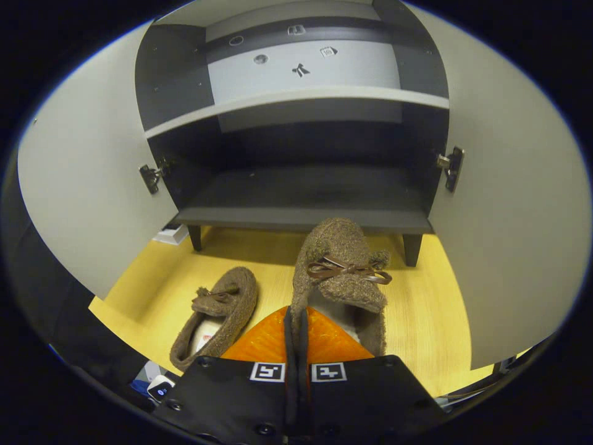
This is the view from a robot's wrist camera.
the wooden table at (443,309) camera distance (cm): 22.5
camera-to-point at (247,263) distance (cm): 36.4
camera depth of the point at (228,120) (cm): 44.6
